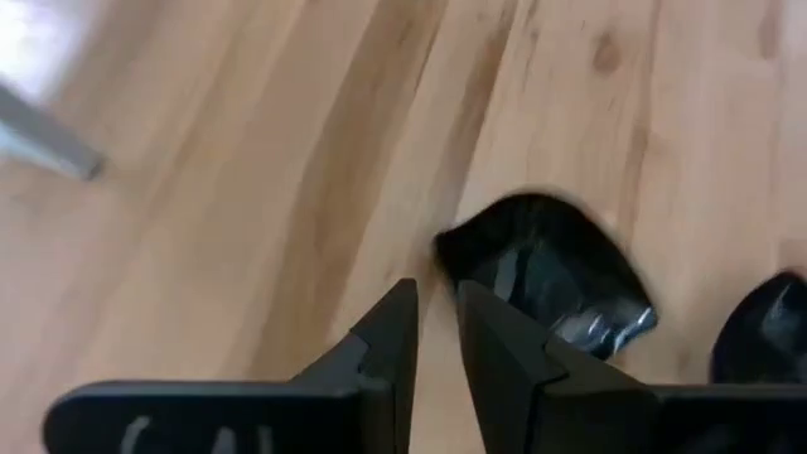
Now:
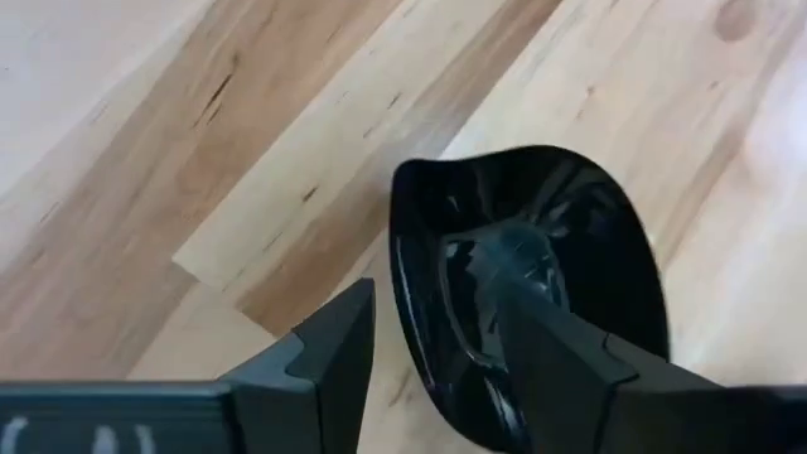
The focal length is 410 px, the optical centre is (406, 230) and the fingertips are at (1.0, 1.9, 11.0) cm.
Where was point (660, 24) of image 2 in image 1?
[560, 81]
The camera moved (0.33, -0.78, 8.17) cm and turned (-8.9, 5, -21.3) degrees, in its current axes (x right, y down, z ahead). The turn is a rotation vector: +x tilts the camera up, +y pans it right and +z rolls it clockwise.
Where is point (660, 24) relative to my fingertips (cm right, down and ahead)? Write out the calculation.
Match in image 1: (560, 81)
Lens distortion: small
Corrected for the turn = (560, 81) rotated by (8.9, -5, 21.3) degrees = (585, 76)
Shift in x = 585 − 660 = -75 px
Pixels from centre = 585 − 406 = 179 px
Depth = (focal length × move right − pixels from centre × move ahead) ÷ shift = (410 × 0.33 − 179 × 8.17) ÷ (-75) = (135.3 − 1462.43) ÷ (-75) = -1327.13 ÷ (-75) = 17.7 cm
Right of the camera ≈ 11.2 cm
Down from the camera ≈ -9.1 cm
Offset = (right, down, depth) − fingertips = (11.2, -9.1, 17.7) − (1.0, 1.9, 11.0) = (10.2, -11.0, 6.7) cm
Would the fingertips close on that exact spot? no
